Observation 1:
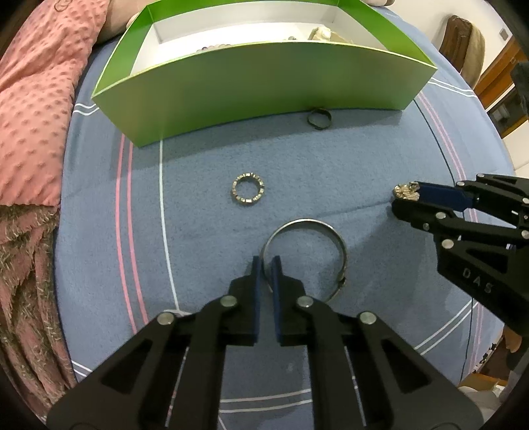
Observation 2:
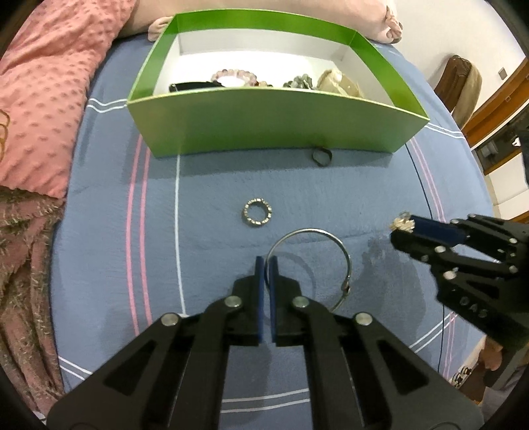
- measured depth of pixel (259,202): 16.8 cm
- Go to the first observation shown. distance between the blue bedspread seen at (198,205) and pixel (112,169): 9.8 cm
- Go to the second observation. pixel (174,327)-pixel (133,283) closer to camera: Pixel (174,327)
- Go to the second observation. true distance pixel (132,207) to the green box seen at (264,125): 13.2 cm
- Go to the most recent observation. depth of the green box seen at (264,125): 15.2 cm
